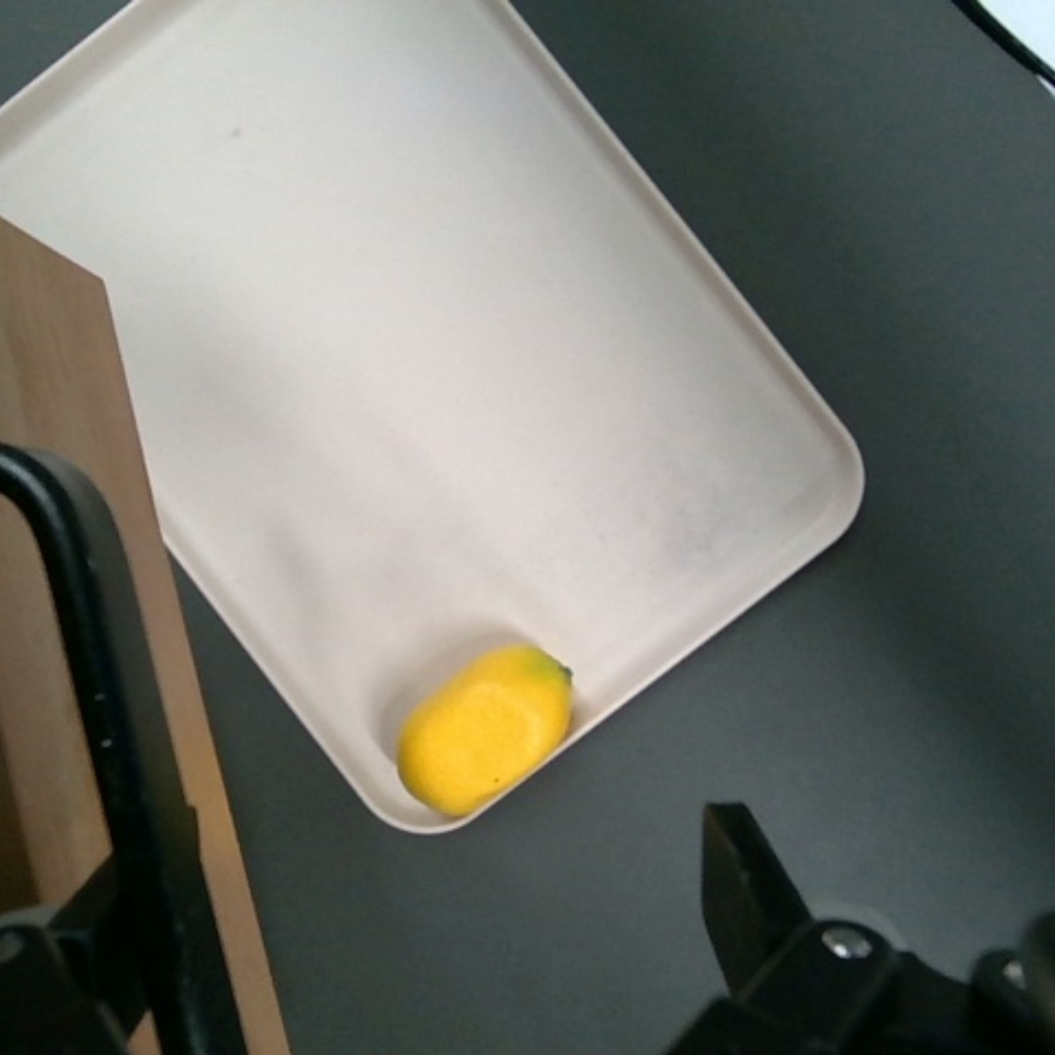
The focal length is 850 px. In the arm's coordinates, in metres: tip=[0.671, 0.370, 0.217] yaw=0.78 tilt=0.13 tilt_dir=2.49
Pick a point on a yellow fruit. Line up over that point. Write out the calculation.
Yellow fruit: at (484, 733)
Where the gripper would land: (487, 656)
Gap right in the image: about -0.001 m
Gap up in the image: about -0.029 m
Image right, in the arm's axes = (cos(yaw), sin(yaw)) = (cos(0.78), sin(0.78)) = (0.711, 0.703)
Image up, in the arm's axes = (-sin(yaw), cos(yaw)) = (-0.703, 0.711)
Move = gap right * image right + gap up * image up = -0.001 * (0.711, 0.703) + (-0.029) * (-0.703, 0.711) = (0.020, -0.021) m
New position = tip + move = (0.671, 0.370) + (0.020, -0.021) = (0.691, 0.349) m
Length of the move = sqrt(0.020^2 + (-0.021)^2) = 0.029 m
Lined up before the move (within 0.02 m)? 0.029 >= 0.02, so no
